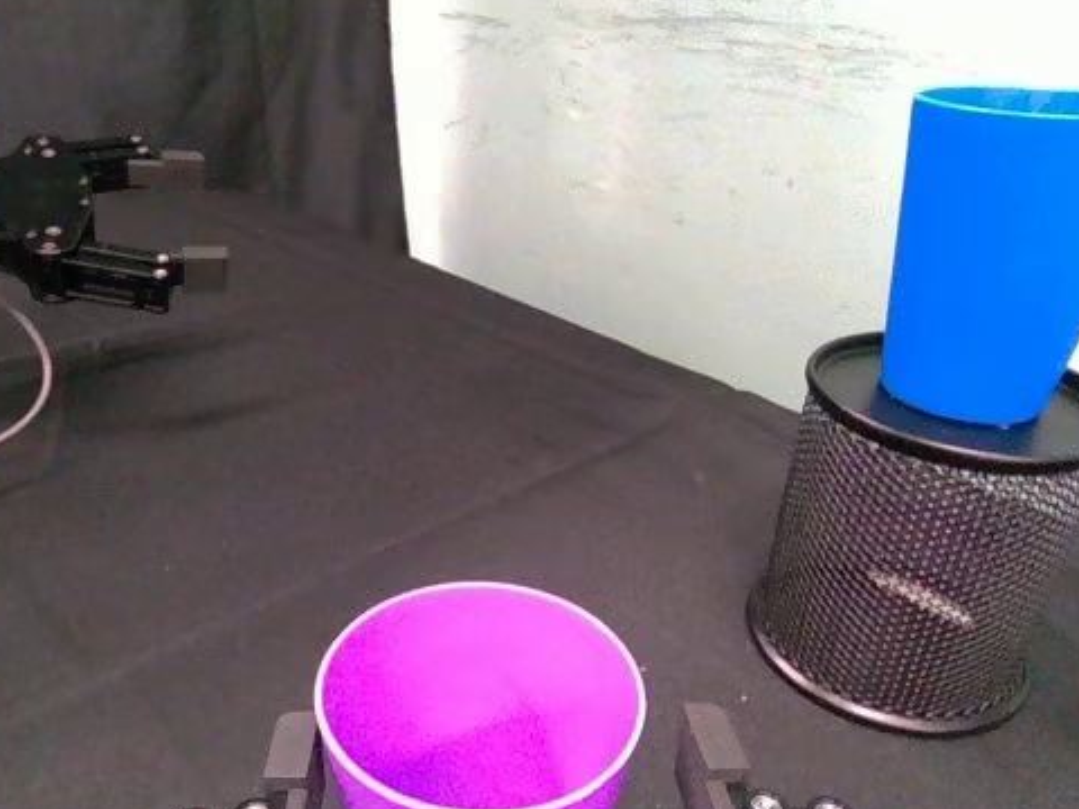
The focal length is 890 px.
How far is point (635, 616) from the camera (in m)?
0.316
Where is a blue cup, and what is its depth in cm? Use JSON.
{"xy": [1030, 185], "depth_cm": 20.6}
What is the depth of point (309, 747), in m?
0.153
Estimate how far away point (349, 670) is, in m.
0.186
